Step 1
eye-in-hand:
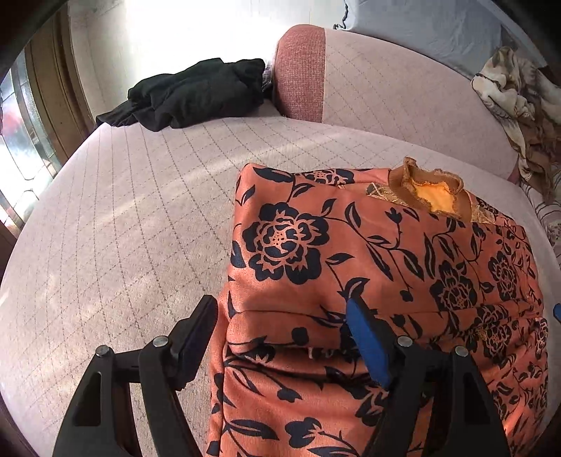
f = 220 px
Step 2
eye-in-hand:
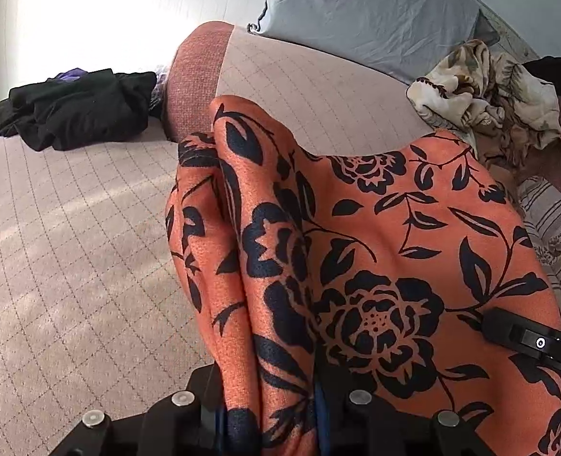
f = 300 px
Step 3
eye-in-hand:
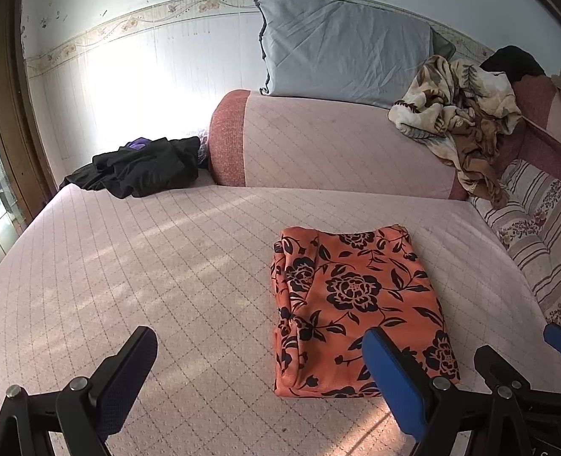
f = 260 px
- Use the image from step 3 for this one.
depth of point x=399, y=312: 0.29 m
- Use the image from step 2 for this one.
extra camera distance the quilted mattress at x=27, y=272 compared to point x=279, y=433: 0.17 m
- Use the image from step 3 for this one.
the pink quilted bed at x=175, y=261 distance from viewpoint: 0.42 m
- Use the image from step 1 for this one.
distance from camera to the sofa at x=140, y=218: 0.21 m
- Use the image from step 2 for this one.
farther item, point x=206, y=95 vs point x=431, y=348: point x=206, y=95
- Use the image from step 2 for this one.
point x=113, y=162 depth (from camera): 0.41 m
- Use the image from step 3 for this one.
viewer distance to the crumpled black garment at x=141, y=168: 0.56 m
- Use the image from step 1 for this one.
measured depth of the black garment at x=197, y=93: 0.29 m
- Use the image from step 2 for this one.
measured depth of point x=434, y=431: 0.06 m
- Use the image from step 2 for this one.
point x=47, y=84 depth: 0.38 m
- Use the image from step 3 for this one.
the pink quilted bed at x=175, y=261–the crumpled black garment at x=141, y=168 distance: 0.30 m
